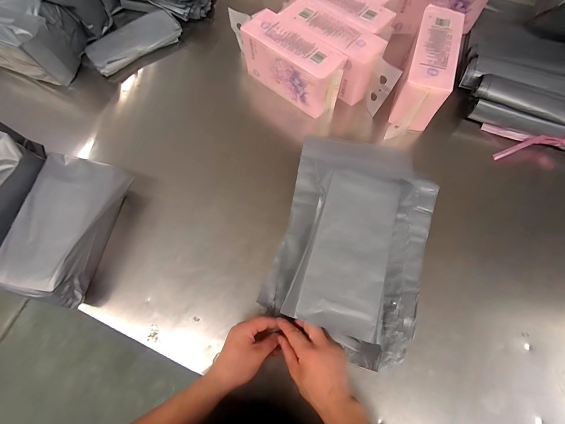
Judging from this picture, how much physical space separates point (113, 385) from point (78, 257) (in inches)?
43.95

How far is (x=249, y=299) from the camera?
21.73 inches

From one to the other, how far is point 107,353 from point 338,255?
1352 mm

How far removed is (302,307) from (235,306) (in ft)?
0.517

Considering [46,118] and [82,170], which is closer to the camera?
[82,170]

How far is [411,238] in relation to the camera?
0.571 meters

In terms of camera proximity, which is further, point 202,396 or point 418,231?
point 418,231

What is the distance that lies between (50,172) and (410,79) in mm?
743

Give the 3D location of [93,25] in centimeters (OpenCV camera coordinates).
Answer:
(-53.2, -52.3, 79.0)

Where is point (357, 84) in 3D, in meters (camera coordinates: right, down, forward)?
(0.177, -0.300, 0.665)

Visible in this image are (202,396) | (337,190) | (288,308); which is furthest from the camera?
(337,190)

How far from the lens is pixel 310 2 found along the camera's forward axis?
0.670 meters

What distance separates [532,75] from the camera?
2.822 feet

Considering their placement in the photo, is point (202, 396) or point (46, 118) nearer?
point (202, 396)

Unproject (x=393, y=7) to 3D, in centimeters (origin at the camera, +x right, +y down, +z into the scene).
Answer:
(26.5, -48.8, 67.4)

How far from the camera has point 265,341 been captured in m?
0.475

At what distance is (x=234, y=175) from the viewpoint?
2.225ft

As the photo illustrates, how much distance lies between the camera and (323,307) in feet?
1.510

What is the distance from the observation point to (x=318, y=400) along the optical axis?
0.396 m

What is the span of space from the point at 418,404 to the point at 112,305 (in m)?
0.584

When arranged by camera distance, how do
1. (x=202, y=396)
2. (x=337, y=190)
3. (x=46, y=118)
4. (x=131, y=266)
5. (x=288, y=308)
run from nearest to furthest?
(x=202, y=396)
(x=288, y=308)
(x=337, y=190)
(x=131, y=266)
(x=46, y=118)

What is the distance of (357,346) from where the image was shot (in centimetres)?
50.6

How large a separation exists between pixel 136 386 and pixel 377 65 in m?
1.591
